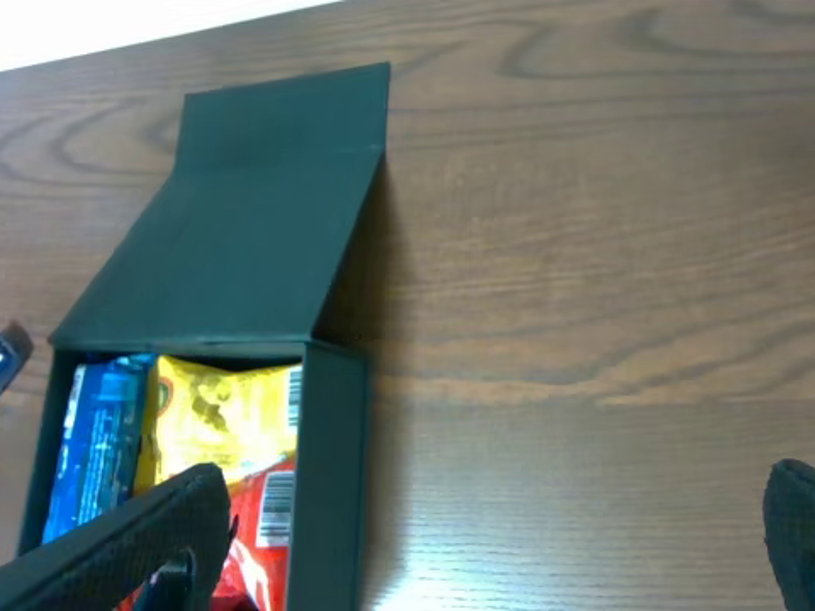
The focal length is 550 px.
Taking x to grow rightward, would the offset dx = x_centre - x_object for the box at x=209, y=289 be negative or positive?
positive
If the camera pans steadily, which direction, left or right, keeps the blue packet at x=104, y=418 in view the longest?
left
